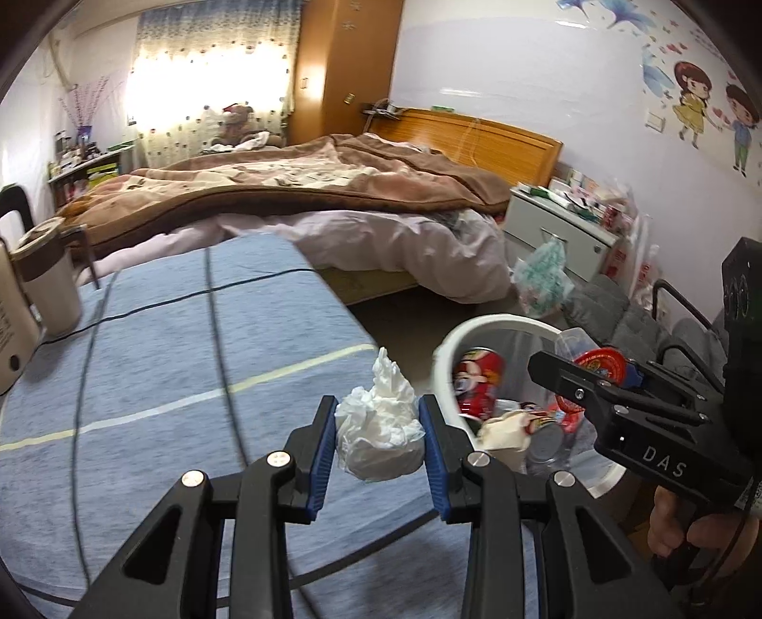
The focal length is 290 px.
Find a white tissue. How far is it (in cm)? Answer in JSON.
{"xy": [379, 431], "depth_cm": 8.8}
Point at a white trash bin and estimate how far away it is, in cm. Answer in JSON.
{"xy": [512, 336], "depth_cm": 34.3}
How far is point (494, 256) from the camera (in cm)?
87.6
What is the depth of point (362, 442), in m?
0.085
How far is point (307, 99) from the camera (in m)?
1.714
